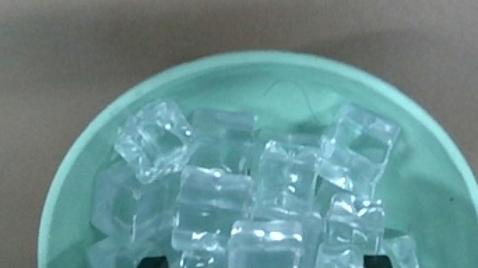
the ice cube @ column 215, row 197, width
~2.4 centimeters.
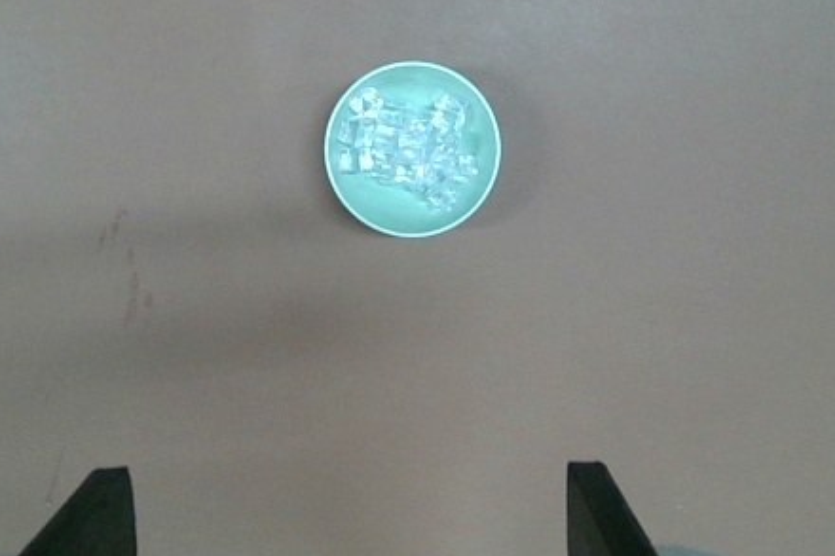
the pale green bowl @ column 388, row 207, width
~13.6 centimeters.
